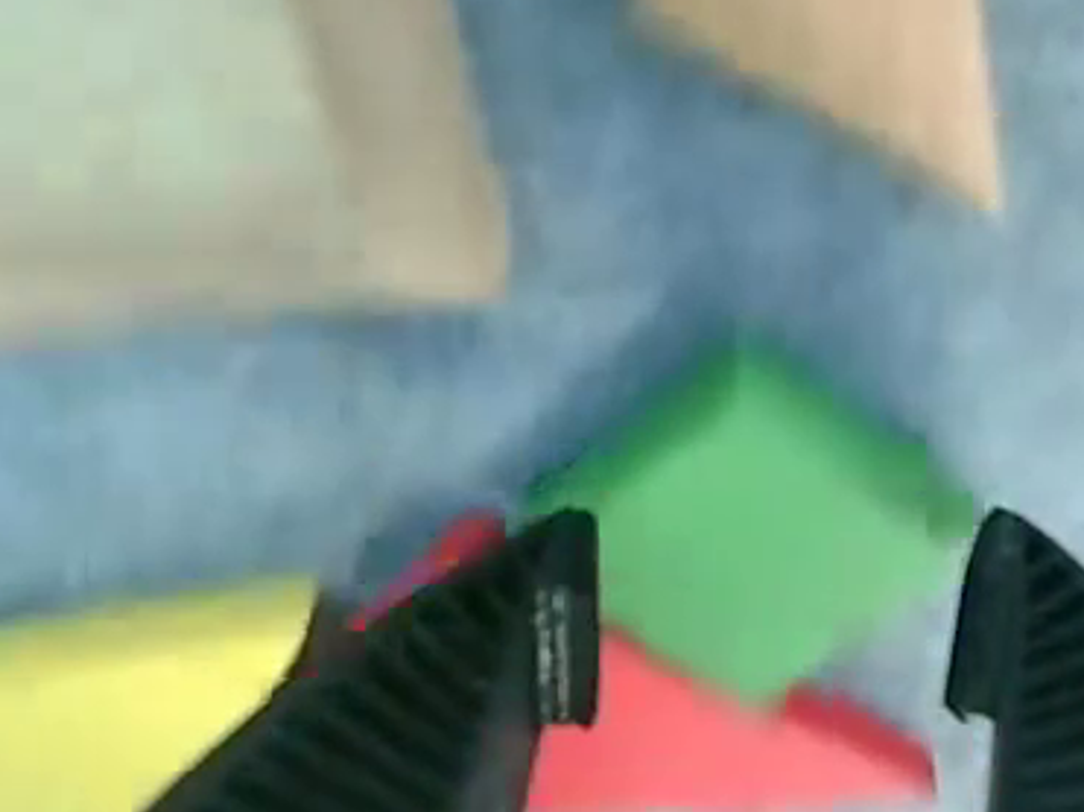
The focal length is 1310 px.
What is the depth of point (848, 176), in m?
0.111
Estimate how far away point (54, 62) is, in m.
0.105
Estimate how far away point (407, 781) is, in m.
0.090
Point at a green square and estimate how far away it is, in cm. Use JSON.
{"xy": [734, 495], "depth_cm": 12.6}
